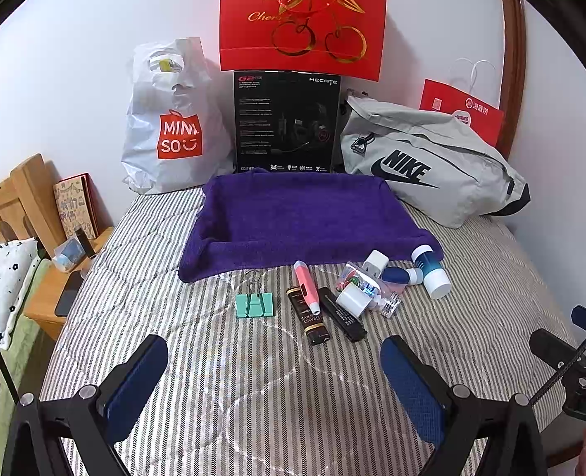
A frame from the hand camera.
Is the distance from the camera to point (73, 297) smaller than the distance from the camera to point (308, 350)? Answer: No
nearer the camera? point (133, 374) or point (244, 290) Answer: Point (133, 374)
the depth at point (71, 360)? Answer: About 0.193 m
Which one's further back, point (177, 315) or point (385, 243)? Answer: Point (385, 243)
